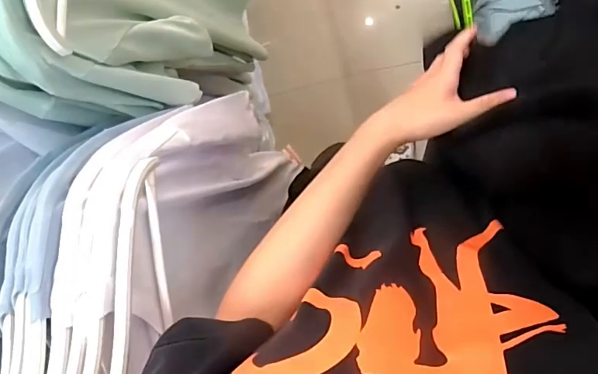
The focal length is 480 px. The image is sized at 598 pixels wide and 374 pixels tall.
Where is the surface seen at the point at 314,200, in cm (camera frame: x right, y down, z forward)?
(1.2, 1.1, 37.2)

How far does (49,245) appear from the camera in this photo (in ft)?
1.192

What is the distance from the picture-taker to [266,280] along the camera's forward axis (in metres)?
0.350

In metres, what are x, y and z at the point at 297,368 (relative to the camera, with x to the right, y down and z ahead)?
(-0.002, 0.091, 0.231)

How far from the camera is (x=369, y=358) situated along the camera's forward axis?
22.8 centimetres

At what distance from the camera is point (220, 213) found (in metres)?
0.593

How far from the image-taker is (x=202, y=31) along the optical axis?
59.8 cm

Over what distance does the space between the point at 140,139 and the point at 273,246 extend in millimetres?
172

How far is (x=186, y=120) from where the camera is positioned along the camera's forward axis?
1.589ft

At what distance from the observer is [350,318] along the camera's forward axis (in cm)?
25.3

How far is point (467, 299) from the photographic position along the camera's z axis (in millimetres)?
282

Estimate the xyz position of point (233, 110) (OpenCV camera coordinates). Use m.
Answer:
(-0.083, -0.097, 0.600)

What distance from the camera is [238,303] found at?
35.5 cm
